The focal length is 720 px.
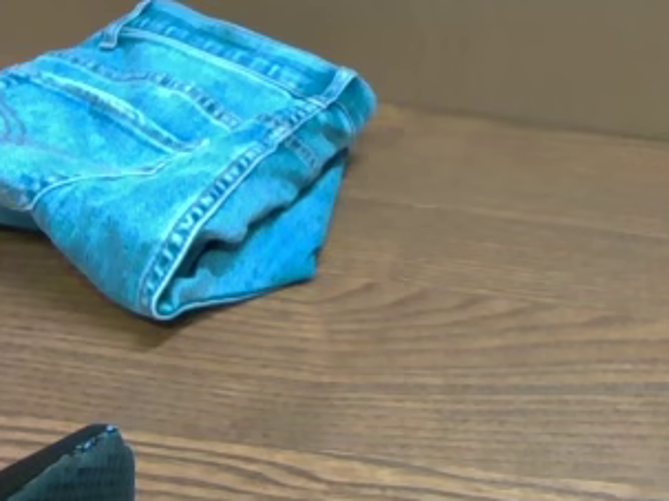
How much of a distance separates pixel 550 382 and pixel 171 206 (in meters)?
0.20

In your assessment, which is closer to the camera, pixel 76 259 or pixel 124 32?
pixel 76 259

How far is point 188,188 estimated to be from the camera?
1.201 ft

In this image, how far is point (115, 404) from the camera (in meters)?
0.33

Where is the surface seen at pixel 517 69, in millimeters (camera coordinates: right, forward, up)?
(150, 569, 149)

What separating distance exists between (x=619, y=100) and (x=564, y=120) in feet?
0.16

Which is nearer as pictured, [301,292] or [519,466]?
[519,466]

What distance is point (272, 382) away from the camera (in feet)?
1.11

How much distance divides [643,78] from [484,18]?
0.14 m

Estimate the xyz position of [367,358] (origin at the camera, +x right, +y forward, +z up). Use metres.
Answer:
(0.017, 0.354, -0.052)

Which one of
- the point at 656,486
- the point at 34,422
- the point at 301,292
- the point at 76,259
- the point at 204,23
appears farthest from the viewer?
the point at 204,23

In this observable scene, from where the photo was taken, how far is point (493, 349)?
1.176 ft

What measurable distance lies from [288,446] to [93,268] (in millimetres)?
124

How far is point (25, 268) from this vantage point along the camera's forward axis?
0.41 metres

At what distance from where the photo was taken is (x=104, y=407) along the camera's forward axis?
0.33 metres

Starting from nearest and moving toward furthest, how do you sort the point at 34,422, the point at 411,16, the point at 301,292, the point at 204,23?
1. the point at 34,422
2. the point at 301,292
3. the point at 204,23
4. the point at 411,16

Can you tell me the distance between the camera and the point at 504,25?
0.55m

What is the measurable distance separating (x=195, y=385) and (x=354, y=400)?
7.0cm

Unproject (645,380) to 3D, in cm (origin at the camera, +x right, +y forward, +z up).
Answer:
(15.5, 34.0, -6.6)

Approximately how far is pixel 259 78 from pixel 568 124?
10.68 inches

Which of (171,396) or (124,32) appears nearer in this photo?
(171,396)

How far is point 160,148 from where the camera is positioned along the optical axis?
1.403 ft

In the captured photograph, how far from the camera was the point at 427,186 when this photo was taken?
49.6cm
